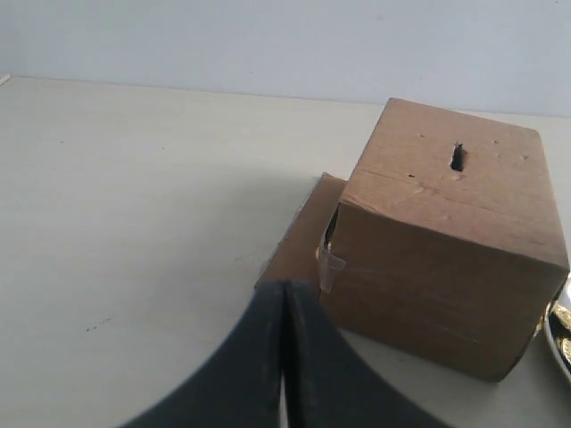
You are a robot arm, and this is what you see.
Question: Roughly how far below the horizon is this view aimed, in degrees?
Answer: 38

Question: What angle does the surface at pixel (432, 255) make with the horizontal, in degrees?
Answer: 84

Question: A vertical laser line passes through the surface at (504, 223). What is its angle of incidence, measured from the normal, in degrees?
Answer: 1

